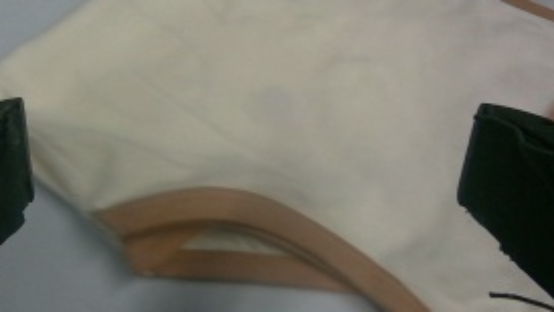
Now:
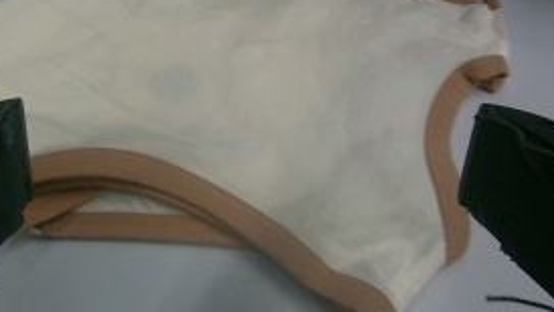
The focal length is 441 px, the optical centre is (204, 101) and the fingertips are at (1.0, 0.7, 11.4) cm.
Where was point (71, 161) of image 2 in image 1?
[181, 201]
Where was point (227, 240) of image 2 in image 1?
[335, 285]
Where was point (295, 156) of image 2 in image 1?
[400, 196]
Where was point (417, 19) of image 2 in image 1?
[517, 39]
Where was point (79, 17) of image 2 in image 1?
[166, 23]
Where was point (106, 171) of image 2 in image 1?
[215, 212]
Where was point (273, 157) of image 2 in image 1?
[378, 196]
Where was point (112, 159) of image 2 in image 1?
[220, 198]
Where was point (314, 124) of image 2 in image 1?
[417, 160]
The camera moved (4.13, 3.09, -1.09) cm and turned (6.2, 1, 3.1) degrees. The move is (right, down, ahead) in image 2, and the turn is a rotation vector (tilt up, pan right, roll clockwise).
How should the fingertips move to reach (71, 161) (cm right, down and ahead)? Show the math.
Match in image 1: (181, 201)
Lens distortion: small
Without the rotation = (181, 201) rotated by (-6.2, -1, -3.1) degrees = (179, 254)
Shift in x = 179 - 71 = 108 px
Pixels from centre = 179 - 204 = -25 px
Depth = (focal length · move right - pixels from centre · move ahead) / shift = (441 · 4.13 - (-25) · (-1.09)) / 108 = (1821.33 - 27.25) / 108 = 1794.08 / 108 = 16.6 cm
Right of the camera = (x - centre x) · depth / focal length = (71 - 204) · 16.6 / 441 = -5.0 cm
Down from the camera = (y - centre y) · depth / focal length = (161 - 101) · 16.6 / 441 = 2.3 cm
Offset = (right, down, depth) - fingertips = (-5.0, 2.3, 16.6) - (1.0, 0.7, 11.4) = (-6.0, 1.6, 5.2) cm
Between the fingers? no
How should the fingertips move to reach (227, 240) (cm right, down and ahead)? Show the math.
Match in image 1: (335, 285)
Lens distortion: small
Without the rotation = (335, 285) rotated by (-6.2, -1, -3.1) degrees = (345, 335)
Shift in x = 345 - 227 = 118 px
Pixels from centre = 345 - 204 = 141 px
Depth = (focal length · move right - pixels from centre · move ahead) / shift = (441 · 4.13 - 141 · (-1.09)) / 118 = (1821.33 - (-153.69)) / 118 = 1975.02 / 118 = 16.7 cm
Right of the camera = (x - centre x) · depth / focal length = (227 - 204) · 16.7 / 441 = 0.9 cm
Down from the camera = (y - centre y) · depth / focal length = (240 - 101) · 16.7 / 441 = 5.3 cm
Offset = (right, down, depth) - fingertips = (0.9, 5.3, 16.7) - (1.0, 0.7, 11.4) = (-0.1, 4.6, 5.3) cm
Between the fingers? no
